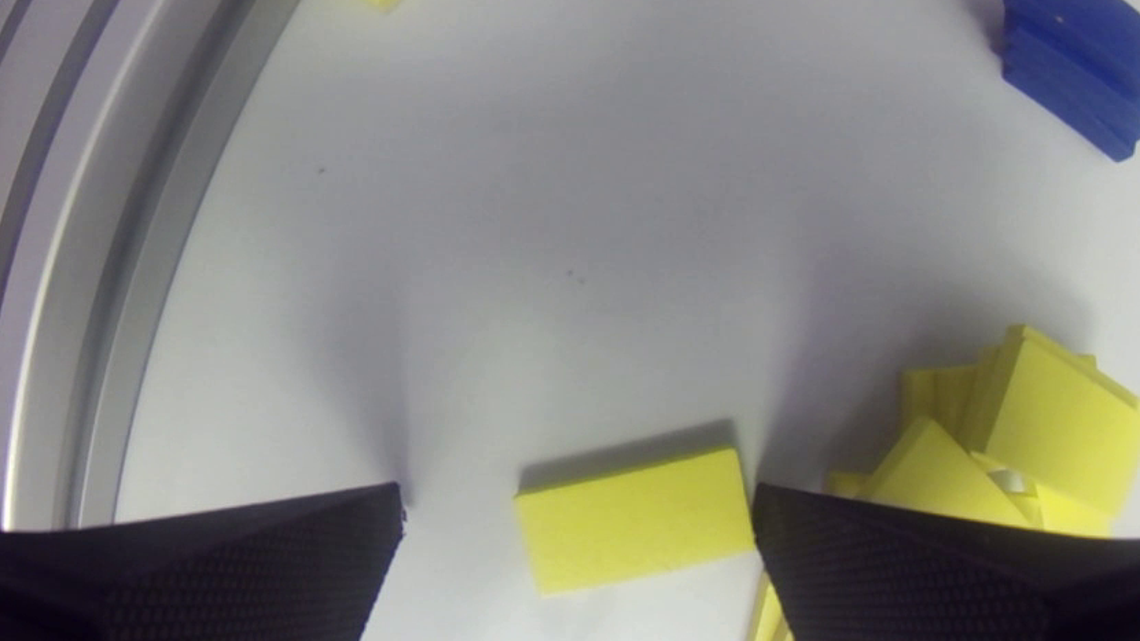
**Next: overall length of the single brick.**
~42 mm

